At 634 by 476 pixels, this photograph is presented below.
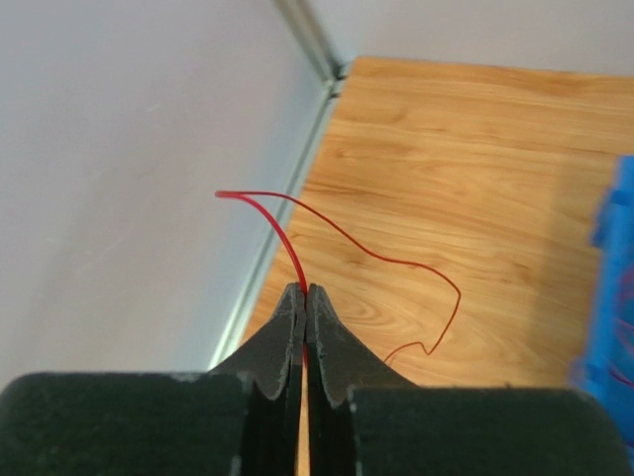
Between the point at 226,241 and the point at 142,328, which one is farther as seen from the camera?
the point at 226,241

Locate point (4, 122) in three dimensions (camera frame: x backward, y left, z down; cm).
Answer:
(-30.7, 22.9, -8.5)

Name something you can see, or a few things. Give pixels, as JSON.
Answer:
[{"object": "thin dark red cable", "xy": [382, 258]}]

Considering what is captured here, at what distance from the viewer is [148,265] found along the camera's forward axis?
1.498 feet

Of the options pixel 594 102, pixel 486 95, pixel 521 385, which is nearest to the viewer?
pixel 521 385

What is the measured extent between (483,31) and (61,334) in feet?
1.76

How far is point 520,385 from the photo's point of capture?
33 millimetres

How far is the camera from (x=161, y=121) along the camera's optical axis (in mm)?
427

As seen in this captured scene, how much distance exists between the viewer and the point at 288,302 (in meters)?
0.12

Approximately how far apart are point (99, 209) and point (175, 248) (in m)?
0.11

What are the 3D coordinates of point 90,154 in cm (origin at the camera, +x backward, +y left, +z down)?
(-37.0, 19.9, -7.3)

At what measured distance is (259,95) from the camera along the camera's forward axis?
543 millimetres

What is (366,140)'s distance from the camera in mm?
562

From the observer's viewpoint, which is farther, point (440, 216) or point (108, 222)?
point (440, 216)

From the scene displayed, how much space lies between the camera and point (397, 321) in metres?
0.48

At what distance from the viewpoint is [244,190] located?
564mm

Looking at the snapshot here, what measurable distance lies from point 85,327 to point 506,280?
0.43m

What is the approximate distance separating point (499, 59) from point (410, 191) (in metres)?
0.19
